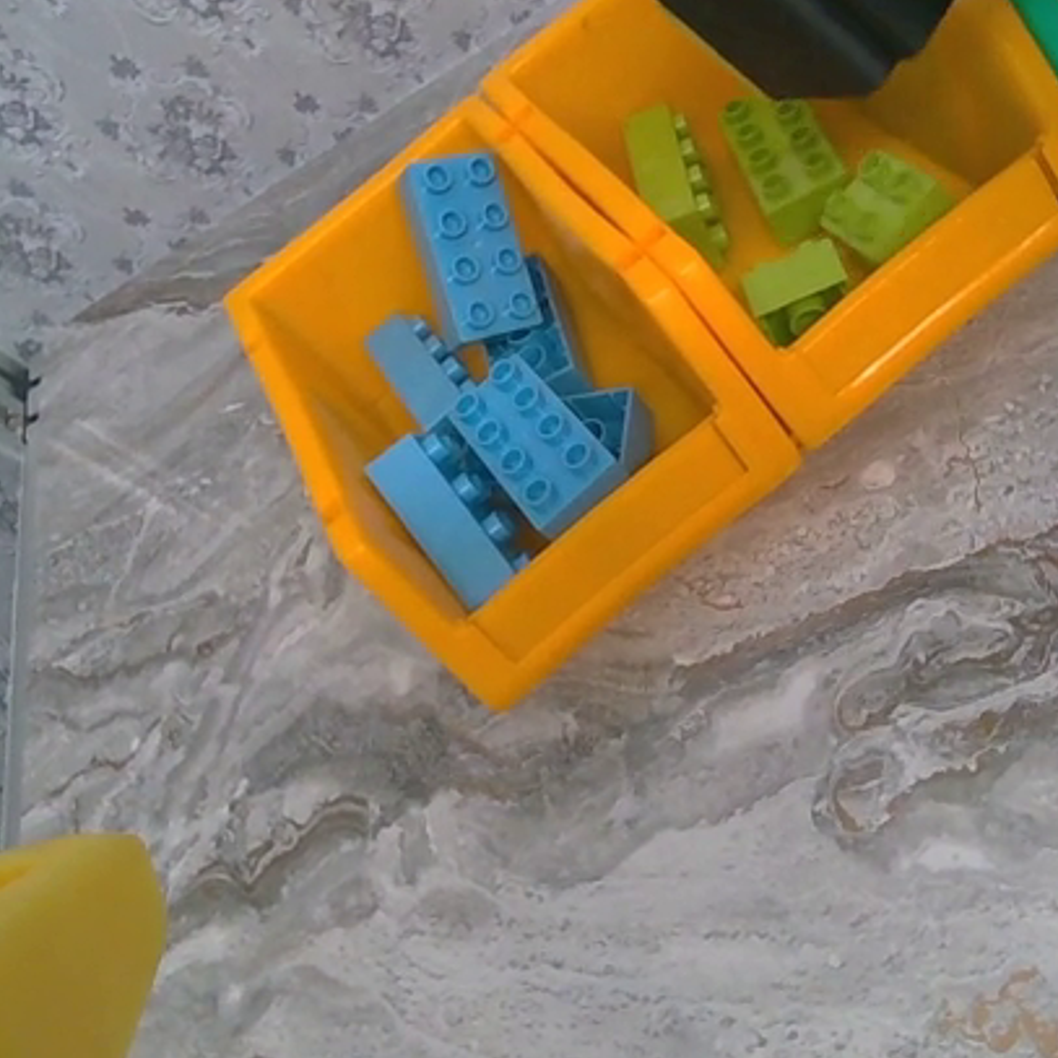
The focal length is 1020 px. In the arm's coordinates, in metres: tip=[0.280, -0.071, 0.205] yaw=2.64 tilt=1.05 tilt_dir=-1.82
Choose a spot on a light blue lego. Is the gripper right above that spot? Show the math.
Light blue lego: pixel (453, 193)
Where the gripper would land: (978, 1037)
Offset right in the image ≈ -0.123 m
Offset up in the image ≈ 0.256 m
Image right, in the arm's axes = (cos(yaw), sin(yaw)) = (cos(2.64), sin(2.64)) = (-0.877, 0.481)
Image up, in the arm's axes = (-sin(yaw), cos(yaw)) = (-0.481, -0.877)
Move = offset right × image right + offset up × image up = -0.123 × (-0.877, 0.481) + 0.256 × (-0.481, -0.877) = (-0.015, -0.284) m
Goal = tip + move = (0.280, -0.071) + (-0.015, -0.284) = (0.265, -0.355) m
Distance to move = √((-0.015)² + (-0.284)²) = 0.284 m
Lined up (within 0.02 m)? 0.284 ≥ 0.02, so no
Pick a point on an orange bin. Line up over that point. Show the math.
Orange bin: pixel (308, 310)
Where the gripper would land: (978, 1037)
Offset right in the image ≈ -0.193 m
Offset up in the image ≈ 0.240 m
Image right, in the arm's axes = (cos(yaw), sin(yaw)) = (cos(2.64), sin(2.64)) = (-0.877, 0.481)
Image up, in the arm's axes = (-sin(yaw), cos(yaw)) = (-0.481, -0.877)
Move = offset right × image right + offset up × image up = -0.193 × (-0.877, 0.481) + 0.240 × (-0.481, -0.877) = (0.054, -0.303) m
Goal = tip + move = (0.280, -0.071) + (0.054, -0.303) = (0.334, -0.374) m
Distance to move = √(0.054² + (-0.303)²) = 0.308 m
Lined up before moving (within 0.02 m)? 0.308 ≥ 0.02, so no
